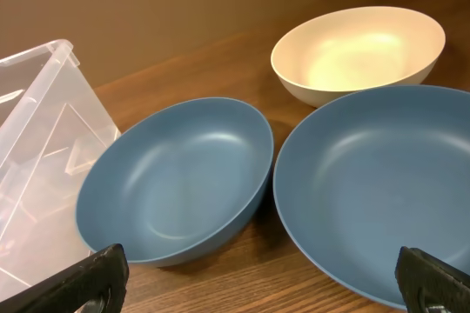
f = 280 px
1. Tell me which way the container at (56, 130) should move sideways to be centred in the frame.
right
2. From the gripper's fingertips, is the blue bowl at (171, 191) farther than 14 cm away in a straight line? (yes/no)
yes
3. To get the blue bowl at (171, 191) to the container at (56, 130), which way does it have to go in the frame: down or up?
up
